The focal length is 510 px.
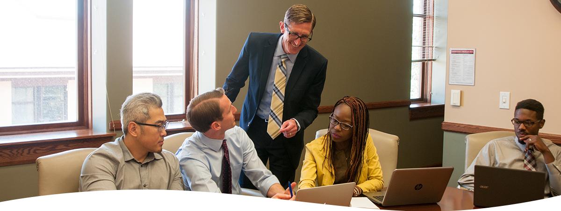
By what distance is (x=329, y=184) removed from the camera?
246 centimetres

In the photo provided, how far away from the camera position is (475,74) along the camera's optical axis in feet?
11.9

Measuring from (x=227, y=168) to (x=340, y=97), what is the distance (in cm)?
273

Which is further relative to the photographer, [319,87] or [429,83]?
[429,83]

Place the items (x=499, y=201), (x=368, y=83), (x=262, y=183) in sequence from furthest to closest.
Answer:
(x=368, y=83), (x=262, y=183), (x=499, y=201)

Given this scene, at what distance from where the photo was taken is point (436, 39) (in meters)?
6.00

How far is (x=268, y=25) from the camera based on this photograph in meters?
4.12

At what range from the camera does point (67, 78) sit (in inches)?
136

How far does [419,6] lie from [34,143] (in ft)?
14.6

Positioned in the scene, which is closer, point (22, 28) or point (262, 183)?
point (262, 183)

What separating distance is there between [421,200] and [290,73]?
3.43ft

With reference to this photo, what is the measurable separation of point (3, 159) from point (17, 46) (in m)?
0.74

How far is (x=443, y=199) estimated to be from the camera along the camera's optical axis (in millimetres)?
2162

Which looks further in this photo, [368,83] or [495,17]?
[368,83]

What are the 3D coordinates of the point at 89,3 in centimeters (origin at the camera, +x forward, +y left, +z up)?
(338, 128, 69)

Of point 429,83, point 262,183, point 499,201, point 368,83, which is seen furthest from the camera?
point 429,83

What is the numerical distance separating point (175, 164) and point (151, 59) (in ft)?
6.17

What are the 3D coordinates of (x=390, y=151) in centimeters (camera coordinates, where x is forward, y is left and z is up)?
(277, -60, -25)

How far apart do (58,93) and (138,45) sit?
2.13ft

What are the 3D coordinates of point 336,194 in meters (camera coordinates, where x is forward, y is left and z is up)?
(1.73, -0.19, -0.31)

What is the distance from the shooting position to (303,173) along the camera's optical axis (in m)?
2.43

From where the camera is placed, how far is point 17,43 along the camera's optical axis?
10.6 ft

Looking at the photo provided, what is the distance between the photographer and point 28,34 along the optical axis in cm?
325
